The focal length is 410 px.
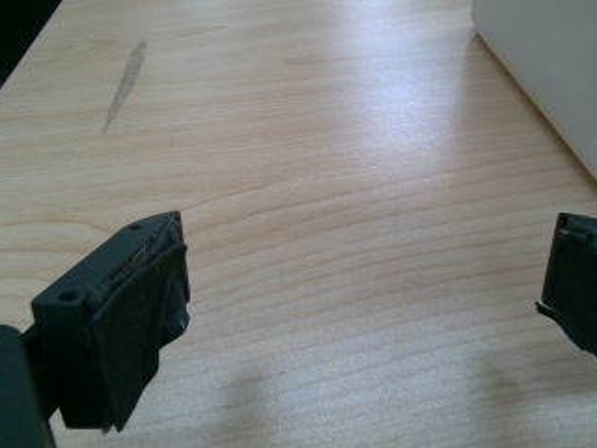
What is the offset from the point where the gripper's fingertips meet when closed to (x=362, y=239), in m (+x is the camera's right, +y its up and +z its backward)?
(0.006, 0.002, -0.030)

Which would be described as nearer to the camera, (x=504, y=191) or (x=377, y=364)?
(x=377, y=364)

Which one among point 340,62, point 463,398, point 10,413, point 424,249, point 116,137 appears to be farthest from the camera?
point 340,62

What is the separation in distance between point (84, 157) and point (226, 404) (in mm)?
136

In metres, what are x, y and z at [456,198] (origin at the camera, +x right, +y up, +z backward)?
(0.060, 0.010, -0.150)

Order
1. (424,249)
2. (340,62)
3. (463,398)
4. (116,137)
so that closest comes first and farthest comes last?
(463,398) < (424,249) < (116,137) < (340,62)

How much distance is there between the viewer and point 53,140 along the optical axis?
201mm

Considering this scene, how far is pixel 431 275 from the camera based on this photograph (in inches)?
5.13

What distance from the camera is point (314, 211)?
0.153 meters

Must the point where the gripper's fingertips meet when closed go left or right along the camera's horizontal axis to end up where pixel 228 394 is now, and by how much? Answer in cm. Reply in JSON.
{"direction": "left", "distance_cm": 3.6}

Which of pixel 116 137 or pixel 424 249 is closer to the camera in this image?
pixel 424 249

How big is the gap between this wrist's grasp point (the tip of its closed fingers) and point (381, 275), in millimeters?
25

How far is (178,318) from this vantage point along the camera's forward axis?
91 millimetres

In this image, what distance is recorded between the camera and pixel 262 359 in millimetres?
120

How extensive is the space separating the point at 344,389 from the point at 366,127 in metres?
0.115

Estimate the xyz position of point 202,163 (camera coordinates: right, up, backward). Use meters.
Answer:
(-0.041, 0.026, -0.179)

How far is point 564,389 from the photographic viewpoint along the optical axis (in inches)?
4.06

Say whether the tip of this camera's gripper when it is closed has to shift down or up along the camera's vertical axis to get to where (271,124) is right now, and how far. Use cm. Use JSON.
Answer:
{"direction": "up", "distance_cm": 5.4}

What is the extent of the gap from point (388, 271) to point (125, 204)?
0.108 m

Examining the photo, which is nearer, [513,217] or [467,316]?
[467,316]

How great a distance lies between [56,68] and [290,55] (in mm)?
139

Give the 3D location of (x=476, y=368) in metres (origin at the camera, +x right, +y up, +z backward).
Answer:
(0.050, -0.040, -0.110)

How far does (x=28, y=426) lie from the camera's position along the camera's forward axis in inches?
1.85

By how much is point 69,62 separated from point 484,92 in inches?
9.33

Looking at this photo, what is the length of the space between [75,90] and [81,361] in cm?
21.1

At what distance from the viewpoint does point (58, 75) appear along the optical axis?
0.792 ft

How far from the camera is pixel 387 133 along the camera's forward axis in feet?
0.584
